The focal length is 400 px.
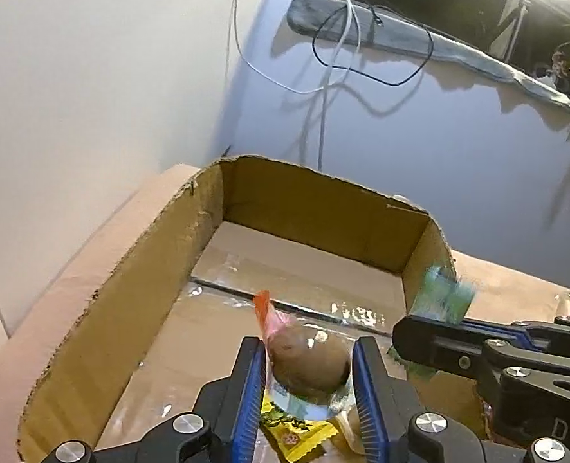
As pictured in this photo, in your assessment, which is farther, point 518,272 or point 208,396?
point 518,272

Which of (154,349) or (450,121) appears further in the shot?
(450,121)

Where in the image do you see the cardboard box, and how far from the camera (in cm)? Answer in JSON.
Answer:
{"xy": [163, 283], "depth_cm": 21.5}

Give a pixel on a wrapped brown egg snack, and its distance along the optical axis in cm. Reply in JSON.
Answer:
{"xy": [307, 365], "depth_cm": 10.9}

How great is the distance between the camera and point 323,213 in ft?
0.995

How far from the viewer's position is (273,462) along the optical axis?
0.538 feet

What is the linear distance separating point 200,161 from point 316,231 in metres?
0.329

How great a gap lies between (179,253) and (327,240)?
0.124 m

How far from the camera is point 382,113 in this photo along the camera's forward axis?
27.28 inches

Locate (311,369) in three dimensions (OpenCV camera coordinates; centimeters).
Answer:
(0.7, 4.0, 10.9)

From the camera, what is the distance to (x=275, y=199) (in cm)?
30.5

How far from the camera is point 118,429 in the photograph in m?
0.158

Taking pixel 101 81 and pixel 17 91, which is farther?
pixel 101 81

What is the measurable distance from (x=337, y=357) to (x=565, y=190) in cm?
83.3

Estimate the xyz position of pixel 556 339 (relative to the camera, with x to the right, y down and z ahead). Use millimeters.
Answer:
(113, 44, 132)

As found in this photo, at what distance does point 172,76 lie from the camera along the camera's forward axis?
1.202 ft

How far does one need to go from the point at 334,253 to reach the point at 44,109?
0.772ft

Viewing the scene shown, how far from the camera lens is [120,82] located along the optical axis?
26.7 cm

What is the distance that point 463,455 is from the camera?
2.42 inches
